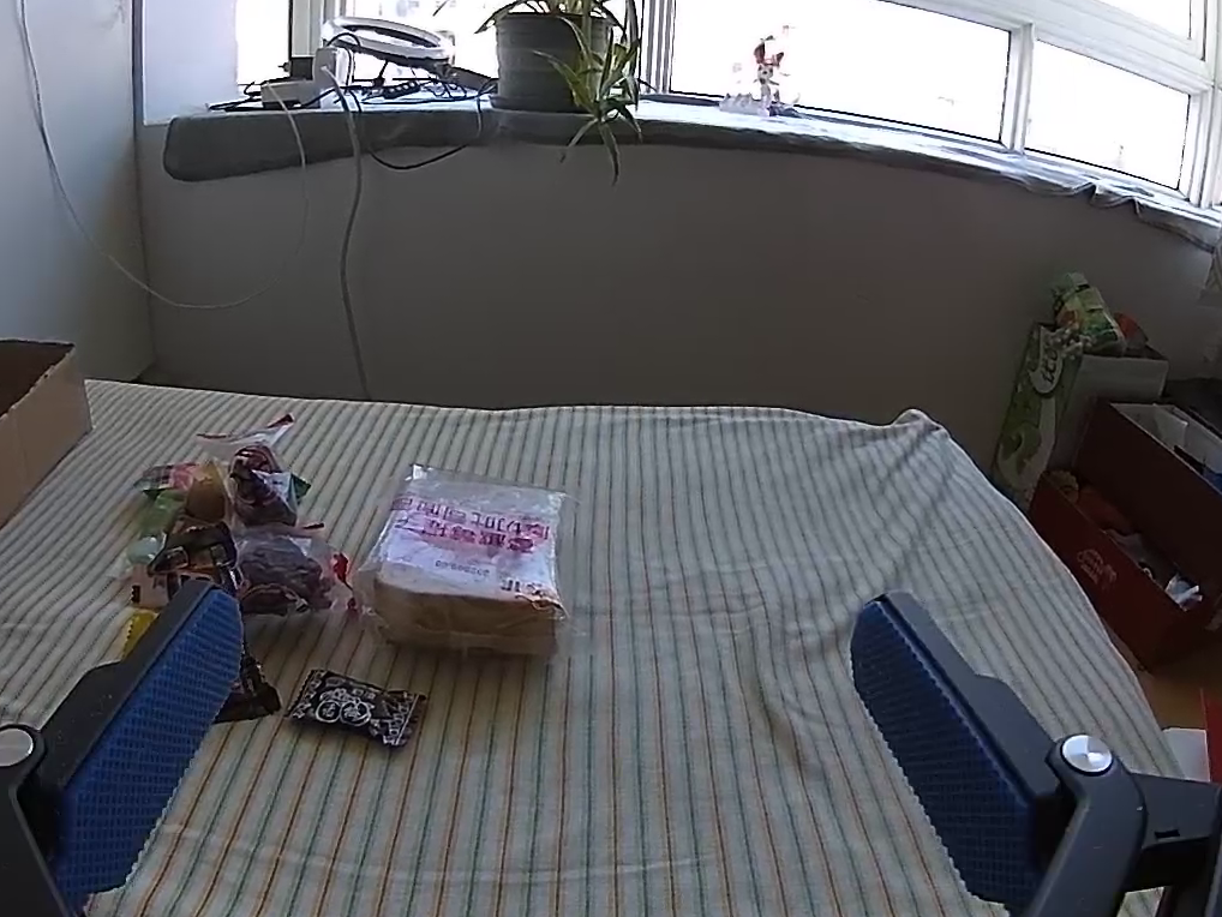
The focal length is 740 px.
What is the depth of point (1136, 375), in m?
0.724
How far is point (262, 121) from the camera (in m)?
0.767
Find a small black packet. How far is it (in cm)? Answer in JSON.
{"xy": [354, 705], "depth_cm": 25.6}
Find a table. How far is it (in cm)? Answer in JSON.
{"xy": [718, 763], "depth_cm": 24.4}
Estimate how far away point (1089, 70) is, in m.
1.329
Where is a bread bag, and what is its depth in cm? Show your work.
Location: (474, 562)
Edges: (371, 550), (558, 572)
Size in pixels = sqrt((558 - 371)**2 + (572 - 550)**2) = 188 px
Actual size ~ 7.9 cm
Distance = focal length * actual size / size in pixels = 740 * 7.9 / 188 = 31.1 cm
